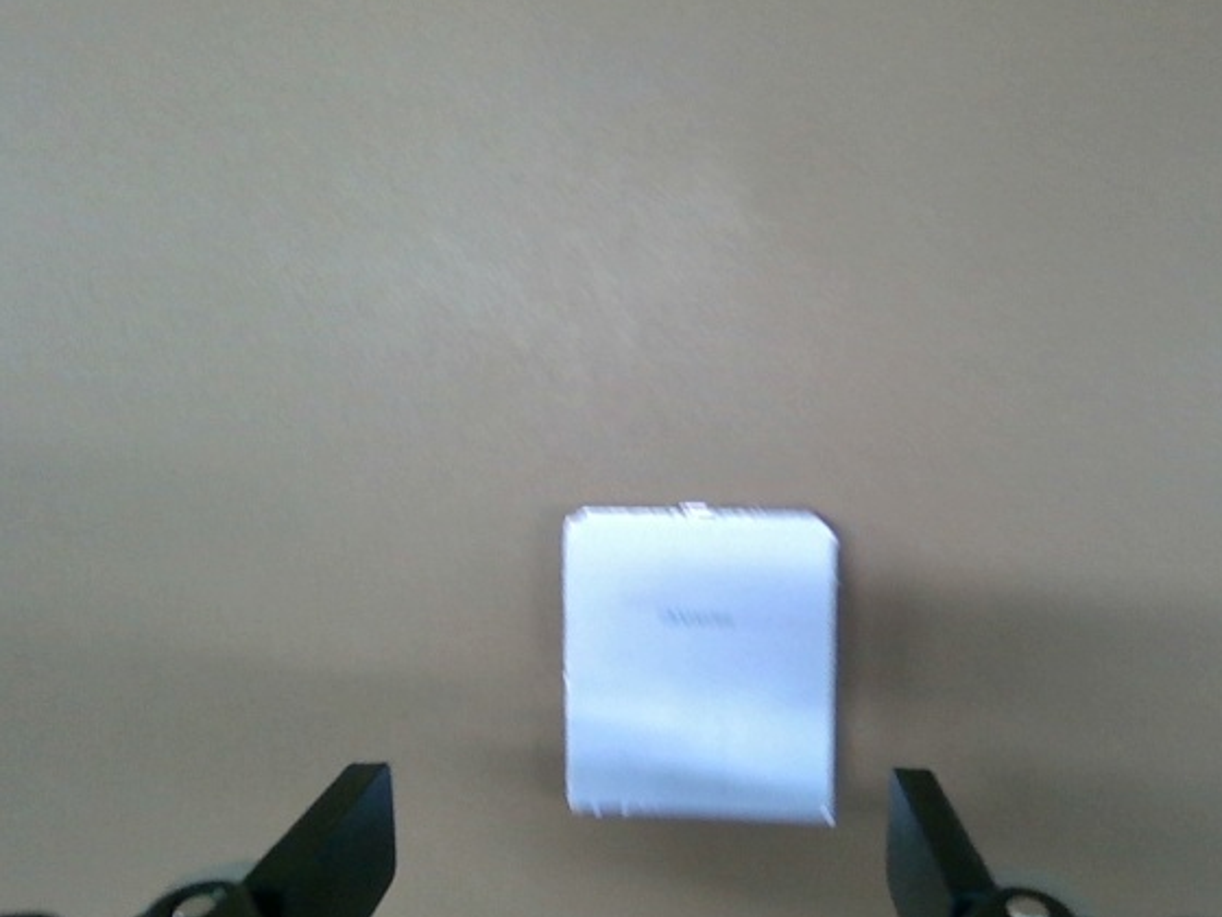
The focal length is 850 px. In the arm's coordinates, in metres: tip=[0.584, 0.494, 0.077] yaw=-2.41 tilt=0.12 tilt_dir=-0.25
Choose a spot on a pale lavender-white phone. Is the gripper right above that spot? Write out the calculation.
Pale lavender-white phone: at (701, 664)
Where the gripper would land: (680, 691)
Gap right in the picture ≈ 0.007 m
Gap up in the picture ≈ 0.007 m
Picture right, in the arm's axes = (cos(yaw), sin(yaw)) = (cos(-2.41), sin(-2.41)) = (-0.744, -0.668)
Picture up, in the arm's axes = (-sin(yaw), cos(yaw)) = (0.668, -0.744)
Move = gap right × picture right + gap up × picture up = 0.007 × (-0.744, -0.668) + 0.007 × (0.668, -0.744) = (-0.001, -0.010) m
Target = tip + move = (0.584, 0.494) + (-0.001, -0.010) = (0.583, 0.484) m
Distance to move = √((-0.001)² + (-0.010)²) = 0.010 m
Lined up (within 0.02 m)? 0.010 < 0.02, so yes
